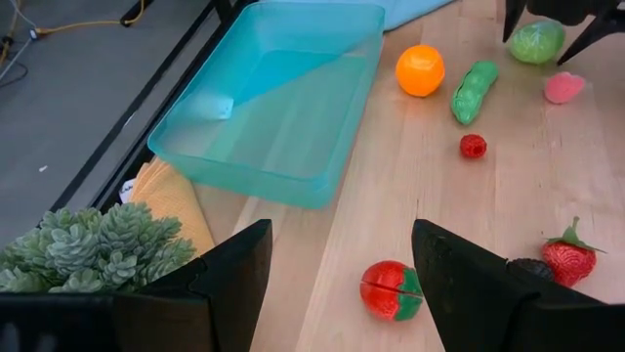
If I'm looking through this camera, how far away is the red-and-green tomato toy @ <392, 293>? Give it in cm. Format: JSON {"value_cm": 22}
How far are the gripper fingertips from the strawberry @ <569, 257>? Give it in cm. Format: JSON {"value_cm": 22}
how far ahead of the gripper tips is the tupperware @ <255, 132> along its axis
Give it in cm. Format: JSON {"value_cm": 28}
